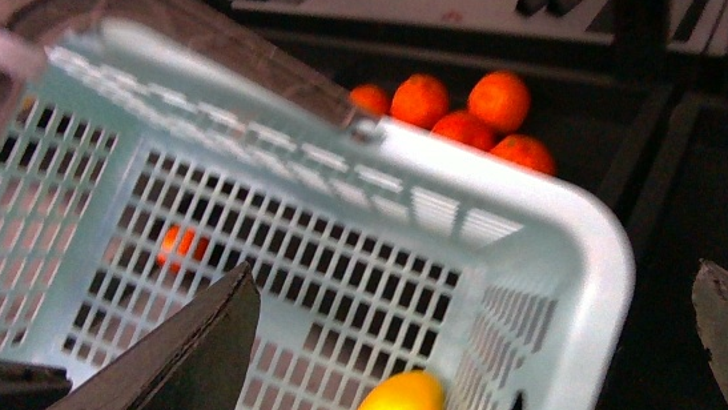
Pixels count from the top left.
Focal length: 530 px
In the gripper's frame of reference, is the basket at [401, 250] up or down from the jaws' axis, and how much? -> It's 8.1 inches down in the gripper's frame.
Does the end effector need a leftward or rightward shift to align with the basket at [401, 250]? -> Pretty sure it's left.
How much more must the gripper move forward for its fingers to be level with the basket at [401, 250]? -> Roughly 10.0 inches.
